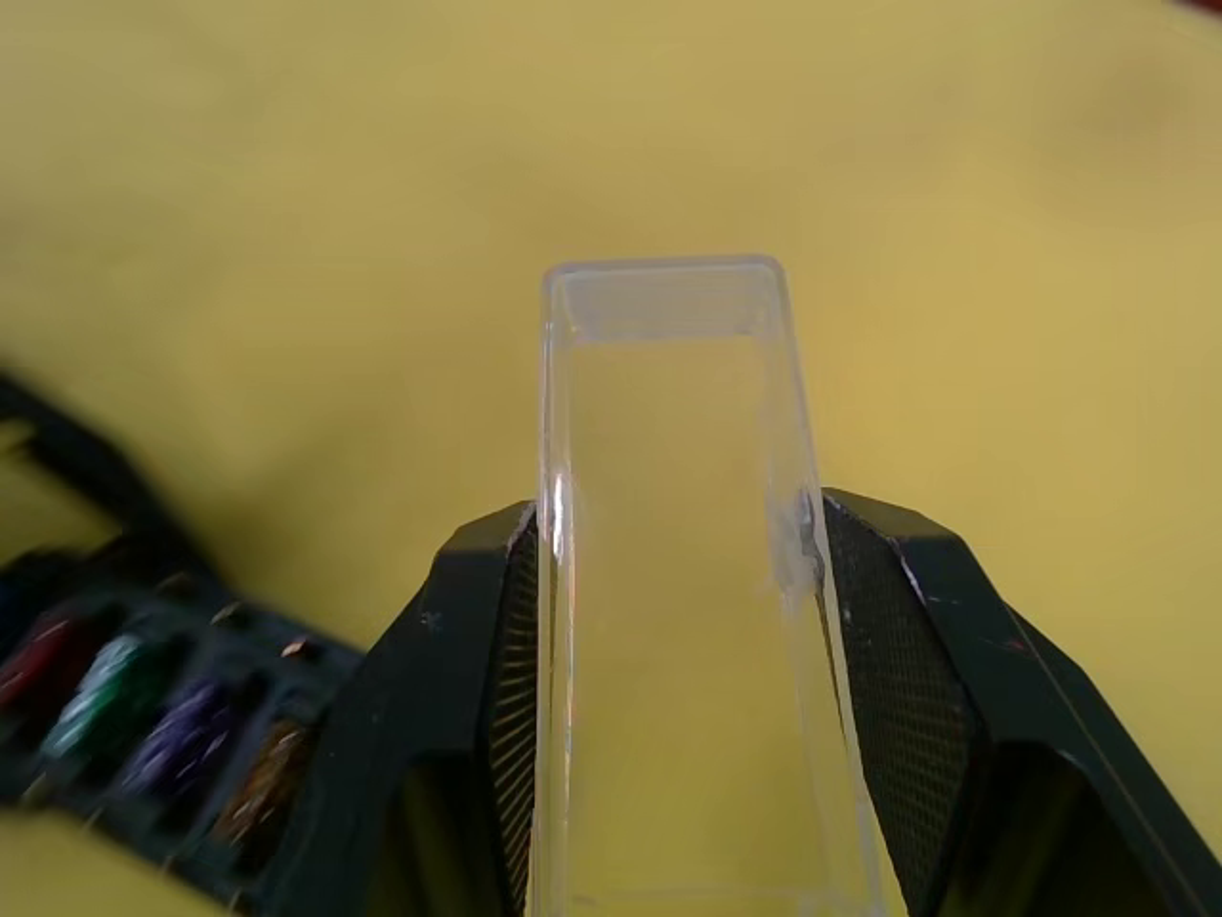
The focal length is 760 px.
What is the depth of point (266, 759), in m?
0.132
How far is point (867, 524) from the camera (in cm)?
8.0
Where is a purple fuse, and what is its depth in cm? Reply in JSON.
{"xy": [180, 755], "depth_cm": 13.2}
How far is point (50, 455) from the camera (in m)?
0.187
